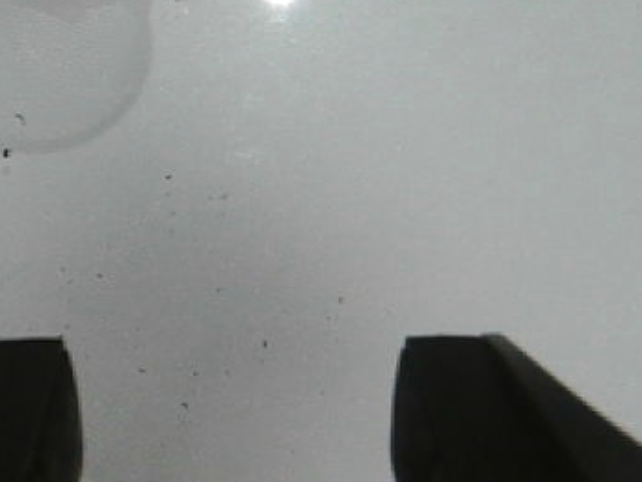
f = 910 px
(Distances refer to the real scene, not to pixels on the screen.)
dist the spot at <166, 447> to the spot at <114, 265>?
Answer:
About 6.9 cm
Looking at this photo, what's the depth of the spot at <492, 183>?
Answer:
About 37.3 cm
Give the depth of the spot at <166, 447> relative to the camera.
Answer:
About 32.7 cm
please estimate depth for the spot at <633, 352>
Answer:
About 36.0 cm
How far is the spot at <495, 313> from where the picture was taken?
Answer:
About 35.8 cm
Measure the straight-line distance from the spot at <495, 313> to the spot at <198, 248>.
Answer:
About 11.4 cm
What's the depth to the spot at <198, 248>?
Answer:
About 34.9 cm
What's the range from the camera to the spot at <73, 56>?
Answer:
About 36.6 cm
